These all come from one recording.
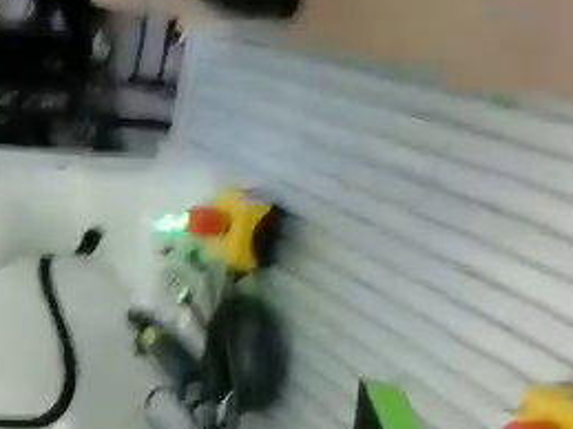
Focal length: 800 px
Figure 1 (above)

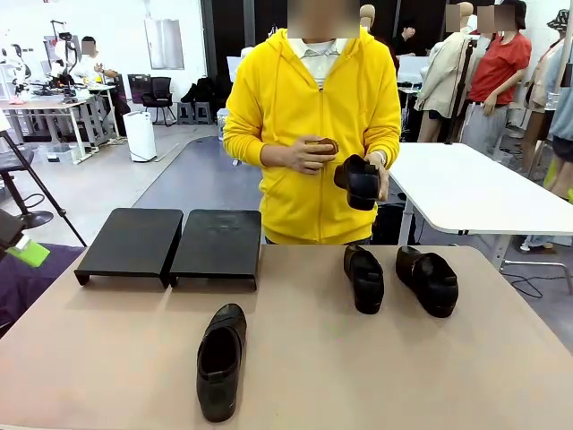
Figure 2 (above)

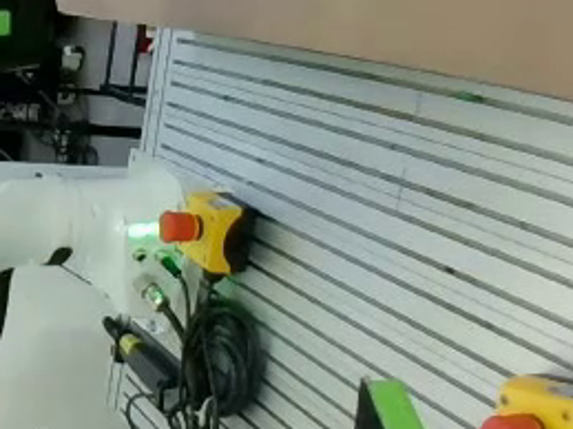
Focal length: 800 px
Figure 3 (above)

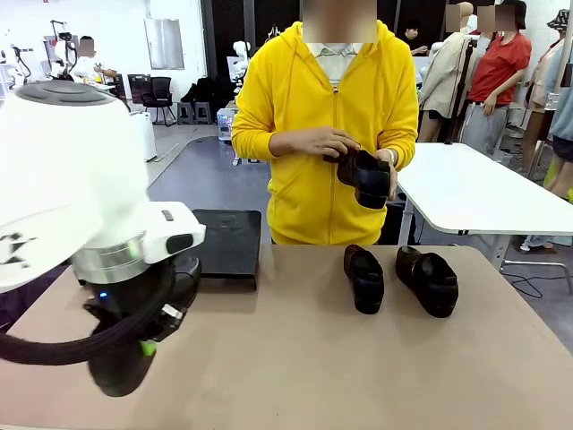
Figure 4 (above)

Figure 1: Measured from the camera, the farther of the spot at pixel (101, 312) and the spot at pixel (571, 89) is the spot at pixel (101, 312).
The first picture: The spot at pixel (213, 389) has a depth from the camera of 98 cm.
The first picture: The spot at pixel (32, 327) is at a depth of 130 cm.
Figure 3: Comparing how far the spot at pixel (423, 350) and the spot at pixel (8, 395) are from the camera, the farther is the spot at pixel (8, 395).
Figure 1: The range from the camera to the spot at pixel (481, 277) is 71 cm.
